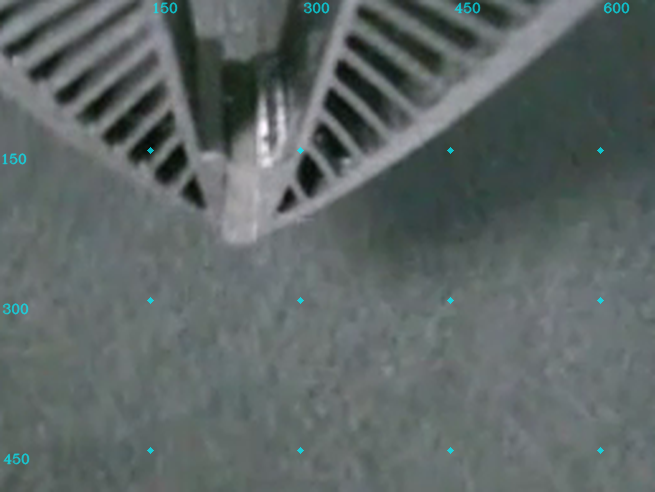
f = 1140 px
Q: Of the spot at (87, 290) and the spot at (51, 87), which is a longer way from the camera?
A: The spot at (87, 290).
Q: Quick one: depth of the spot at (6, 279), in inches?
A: 6.1 inches.
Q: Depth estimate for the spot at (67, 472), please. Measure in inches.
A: 6.5 inches.
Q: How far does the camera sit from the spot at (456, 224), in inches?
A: 6.8 inches.
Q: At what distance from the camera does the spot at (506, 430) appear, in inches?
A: 7.1 inches.
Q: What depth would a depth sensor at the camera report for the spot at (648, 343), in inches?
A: 7.3 inches.
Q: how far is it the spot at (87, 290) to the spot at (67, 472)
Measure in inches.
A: 1.1 inches.
